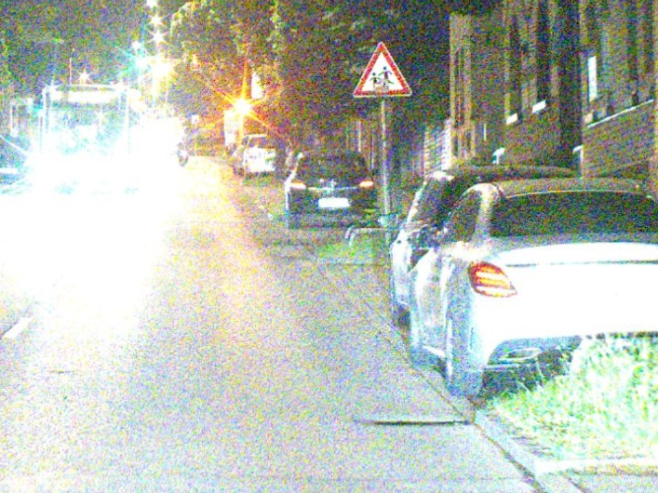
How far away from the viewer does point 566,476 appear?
15.7 metres

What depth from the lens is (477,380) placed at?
2138 cm

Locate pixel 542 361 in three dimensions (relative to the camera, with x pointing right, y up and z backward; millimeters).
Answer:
(1391, -747, -20882)

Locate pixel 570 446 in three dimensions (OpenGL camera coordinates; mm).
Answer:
(1250, -1027, -16531)

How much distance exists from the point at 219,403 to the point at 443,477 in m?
4.62

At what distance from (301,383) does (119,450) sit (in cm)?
534

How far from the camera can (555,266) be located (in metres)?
20.8

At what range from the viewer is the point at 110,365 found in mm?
23999

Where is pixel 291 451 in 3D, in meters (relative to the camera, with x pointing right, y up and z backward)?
(-0.20, -1.12, -17.50)

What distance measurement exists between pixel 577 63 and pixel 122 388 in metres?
33.2

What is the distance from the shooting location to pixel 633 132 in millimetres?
45129

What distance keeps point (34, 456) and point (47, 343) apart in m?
9.40

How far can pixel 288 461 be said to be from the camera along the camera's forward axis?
16.9 m

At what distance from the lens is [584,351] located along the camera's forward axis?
815 inches

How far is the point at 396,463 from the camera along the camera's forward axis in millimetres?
16893

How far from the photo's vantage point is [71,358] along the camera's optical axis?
24694mm
